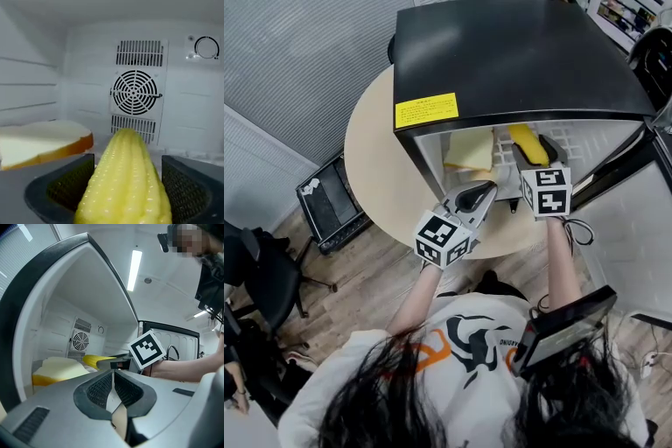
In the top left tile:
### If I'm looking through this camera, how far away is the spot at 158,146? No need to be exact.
8 inches

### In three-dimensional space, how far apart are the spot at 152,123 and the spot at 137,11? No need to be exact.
7 inches

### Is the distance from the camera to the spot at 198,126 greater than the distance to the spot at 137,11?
yep

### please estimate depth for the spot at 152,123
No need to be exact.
8 inches

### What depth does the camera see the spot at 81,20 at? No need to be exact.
8 inches

